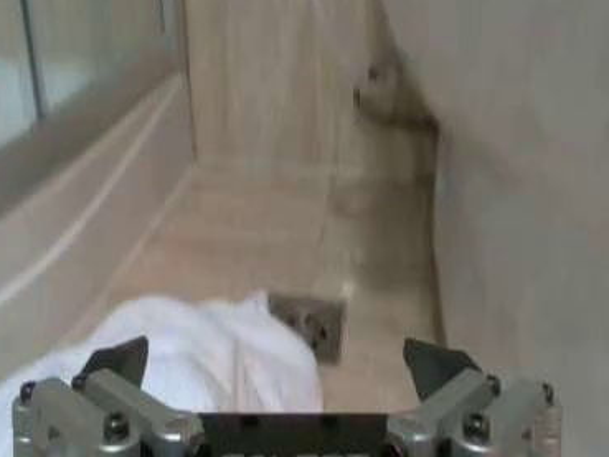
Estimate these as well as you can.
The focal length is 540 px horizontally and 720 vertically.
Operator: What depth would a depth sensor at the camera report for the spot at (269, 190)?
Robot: ~93.4 centimetres.
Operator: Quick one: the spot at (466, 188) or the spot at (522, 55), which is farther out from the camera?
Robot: The spot at (466, 188).
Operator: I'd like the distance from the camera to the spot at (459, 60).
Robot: ~39.1 centimetres.
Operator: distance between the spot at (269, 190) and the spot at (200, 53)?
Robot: ~23.4 centimetres.
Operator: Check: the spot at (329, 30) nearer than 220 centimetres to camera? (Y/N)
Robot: Y.
